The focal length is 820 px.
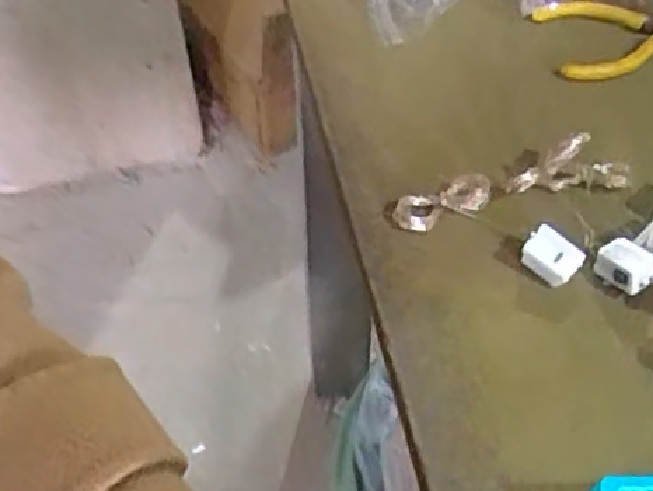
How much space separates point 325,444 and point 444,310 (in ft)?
2.56

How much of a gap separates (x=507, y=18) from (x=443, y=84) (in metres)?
0.07

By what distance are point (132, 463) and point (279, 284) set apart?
998mm

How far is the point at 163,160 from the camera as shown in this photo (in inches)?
53.35

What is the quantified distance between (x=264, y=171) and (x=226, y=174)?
0.06m

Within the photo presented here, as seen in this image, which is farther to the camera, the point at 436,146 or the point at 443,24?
the point at 443,24

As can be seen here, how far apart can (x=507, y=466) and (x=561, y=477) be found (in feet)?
0.07

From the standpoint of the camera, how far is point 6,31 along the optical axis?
44.37 inches

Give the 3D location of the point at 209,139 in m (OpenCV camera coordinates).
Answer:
(-0.191, -0.169, 1.425)

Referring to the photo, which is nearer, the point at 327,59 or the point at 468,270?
the point at 468,270

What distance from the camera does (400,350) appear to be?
1.207ft

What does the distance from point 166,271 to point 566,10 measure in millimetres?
870

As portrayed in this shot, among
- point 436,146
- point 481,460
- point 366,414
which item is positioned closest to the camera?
point 481,460

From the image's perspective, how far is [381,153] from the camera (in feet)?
1.47

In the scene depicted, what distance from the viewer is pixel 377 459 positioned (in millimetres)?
887

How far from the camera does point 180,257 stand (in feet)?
4.23

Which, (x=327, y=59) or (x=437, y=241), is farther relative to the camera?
(x=327, y=59)

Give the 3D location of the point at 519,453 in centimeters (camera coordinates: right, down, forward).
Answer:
(8.2, 8.8, 33.4)

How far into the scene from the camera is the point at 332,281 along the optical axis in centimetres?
89.4

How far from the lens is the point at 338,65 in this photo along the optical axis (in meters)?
0.49

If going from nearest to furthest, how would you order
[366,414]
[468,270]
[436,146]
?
[468,270] → [436,146] → [366,414]

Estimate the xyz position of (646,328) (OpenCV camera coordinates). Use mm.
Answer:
(152, 39, 376)

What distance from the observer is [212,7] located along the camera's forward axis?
1275mm
